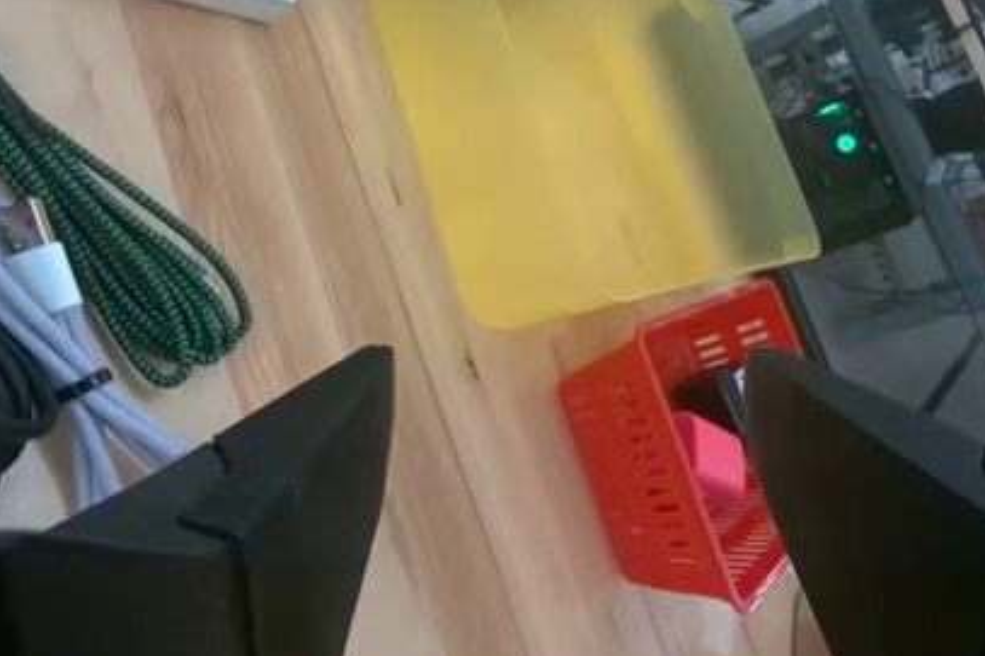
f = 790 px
Input: How far forward must the end effector still travel before its fingertips come level with the yellow bin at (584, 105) in centimetres? Just the number.
Output: 36.4
Input: Left or right of the claw is the yellow bin?
Output: right
